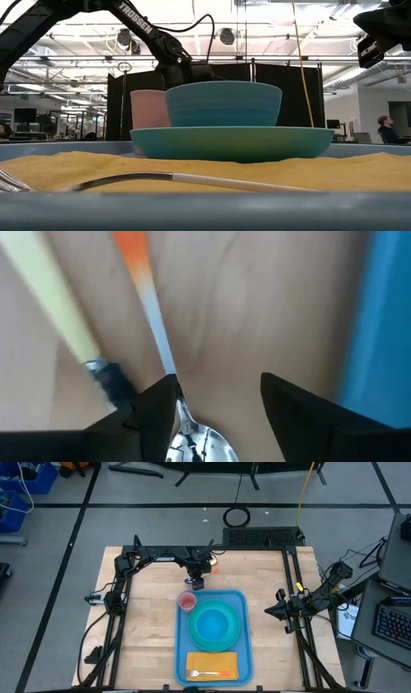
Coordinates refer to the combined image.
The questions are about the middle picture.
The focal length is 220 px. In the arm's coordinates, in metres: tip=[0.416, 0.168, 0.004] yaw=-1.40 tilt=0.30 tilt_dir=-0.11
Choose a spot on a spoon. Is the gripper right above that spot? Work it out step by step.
Spoon: pixel (195, 441)
Going straight down, the gripper lands at: (215, 379)
Error right in the picture ≈ -0.011 m
Error up in the picture ≈ -0.032 m
Picture right, in the arm's axes = (cos(yaw), sin(yaw)) = (cos(-1.40), sin(-1.40)) = (0.170, -0.985)
Picture up, in the arm's axes = (-sin(yaw), cos(yaw)) = (0.985, 0.170)
Move = error right × picture right + error up × picture up = -0.011 × (0.170, -0.985) + (-0.032) × (0.985, 0.170) = (-0.033, 0.005) m
New position = tip + move = (0.416, 0.168) + (-0.033, 0.005) = (0.383, 0.173) m
Length of the move = √((-0.033)² + 0.005²) = 0.033 m
Lined up (within 0.02 m)? 0.033 ≥ 0.02, so no
